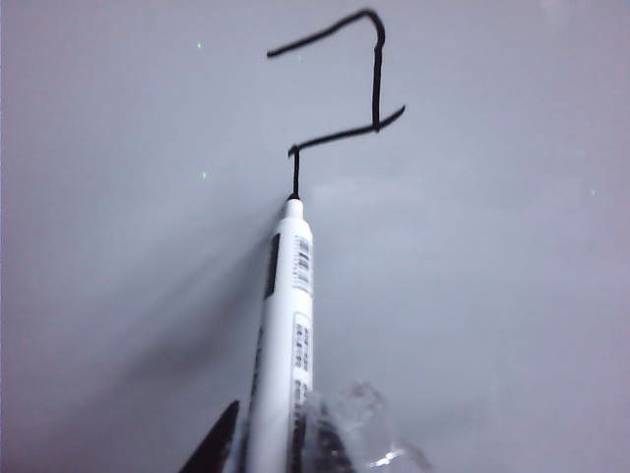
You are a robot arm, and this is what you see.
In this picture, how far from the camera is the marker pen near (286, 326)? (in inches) ~4.9 in
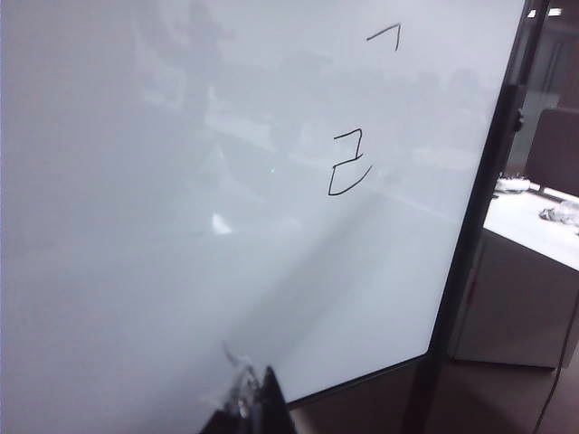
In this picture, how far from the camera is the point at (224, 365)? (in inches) ~20.1 in
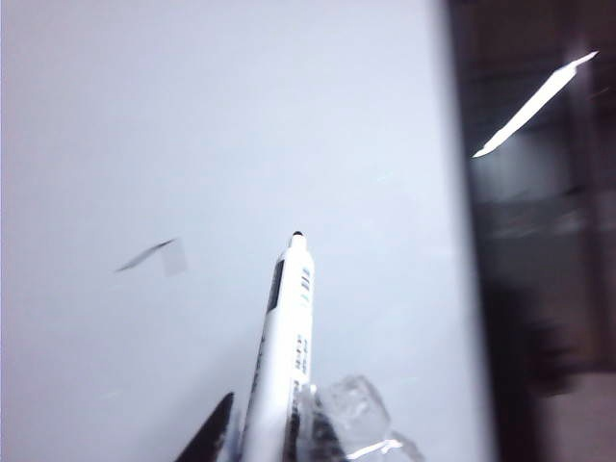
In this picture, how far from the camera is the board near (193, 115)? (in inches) ~13.8 in
